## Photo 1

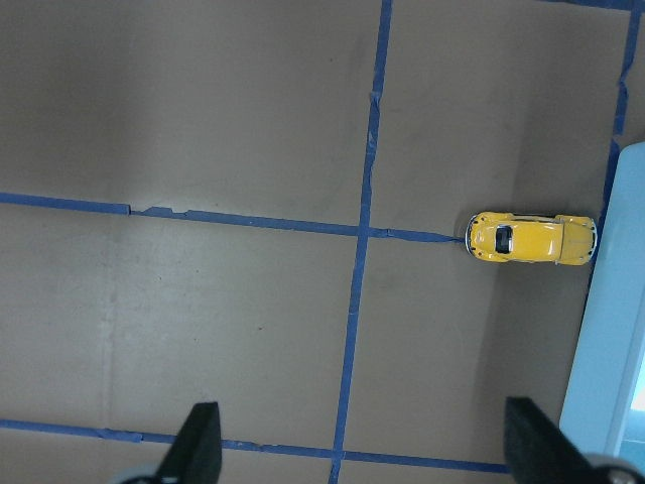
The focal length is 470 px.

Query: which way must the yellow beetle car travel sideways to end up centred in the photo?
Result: Left
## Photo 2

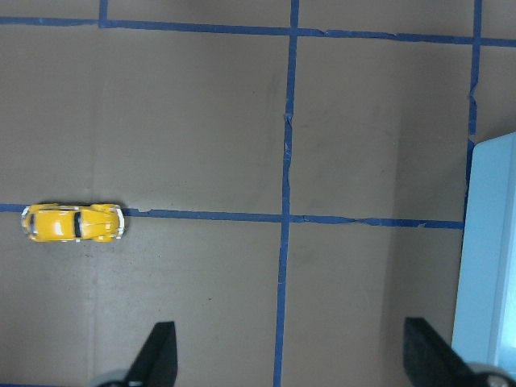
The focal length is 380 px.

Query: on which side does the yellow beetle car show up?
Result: Left
